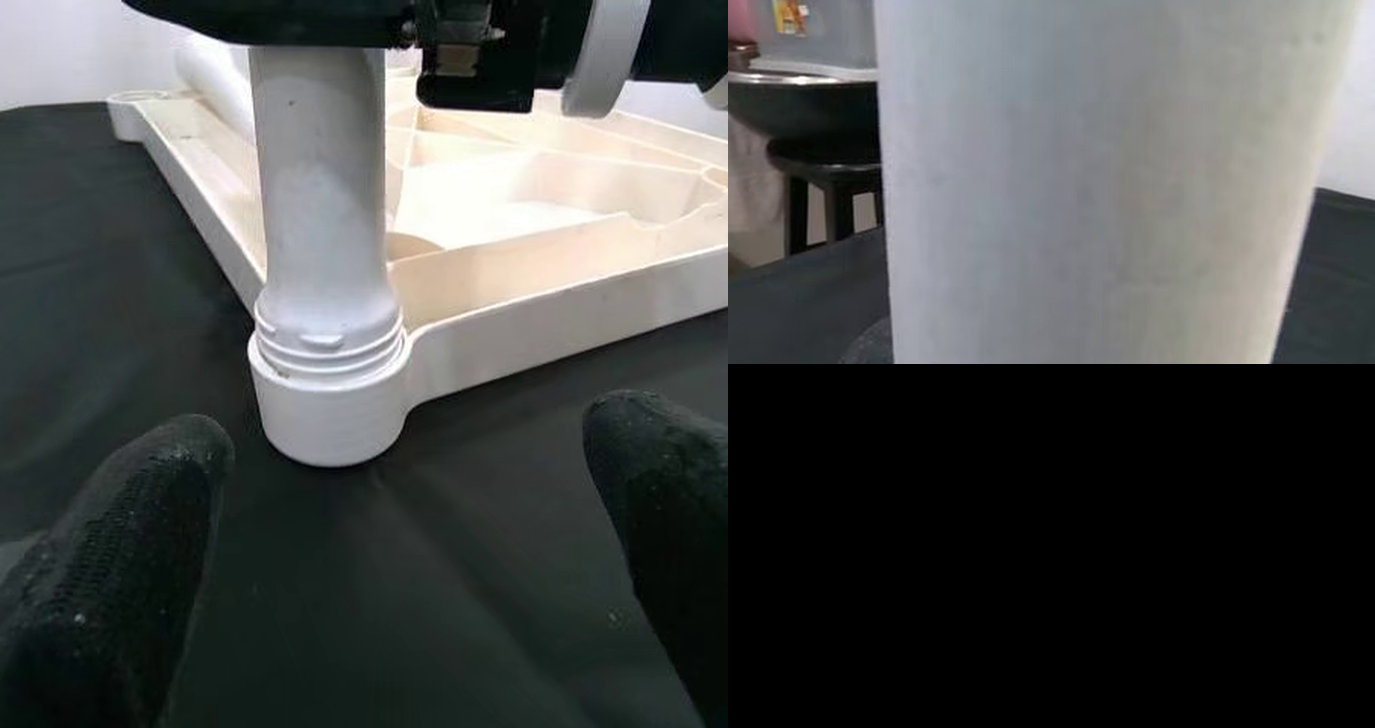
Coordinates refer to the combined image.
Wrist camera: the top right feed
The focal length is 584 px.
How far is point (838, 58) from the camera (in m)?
0.688
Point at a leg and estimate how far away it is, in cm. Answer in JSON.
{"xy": [1100, 206], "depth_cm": 5.3}
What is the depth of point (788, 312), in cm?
35.7
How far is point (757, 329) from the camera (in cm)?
34.0
